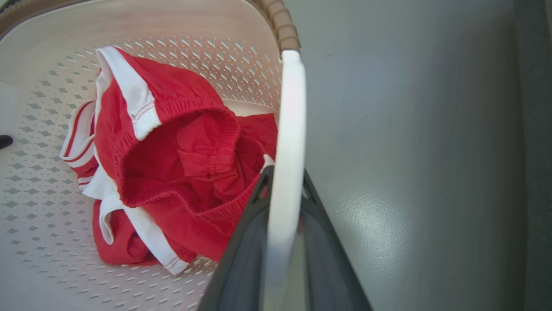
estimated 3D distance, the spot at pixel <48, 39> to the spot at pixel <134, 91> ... 10 centimeters
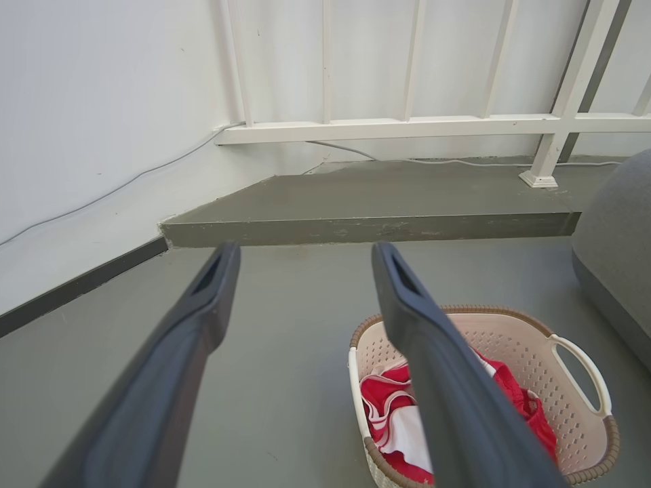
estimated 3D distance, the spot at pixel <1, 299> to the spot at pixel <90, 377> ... 26 centimeters
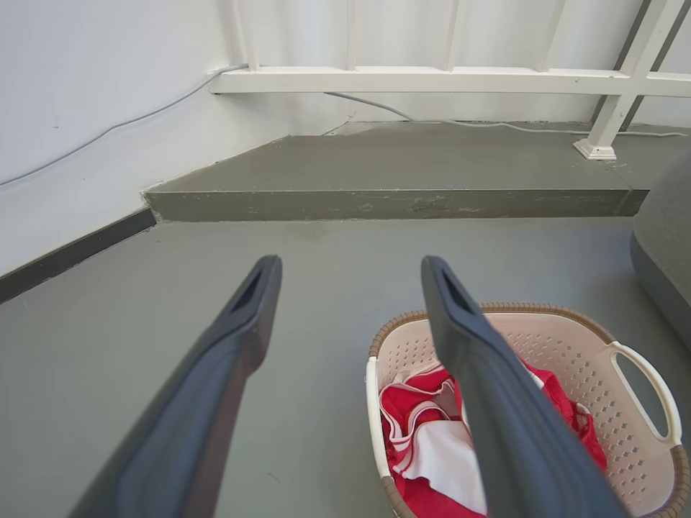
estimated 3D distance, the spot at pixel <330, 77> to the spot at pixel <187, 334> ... 54 centimeters
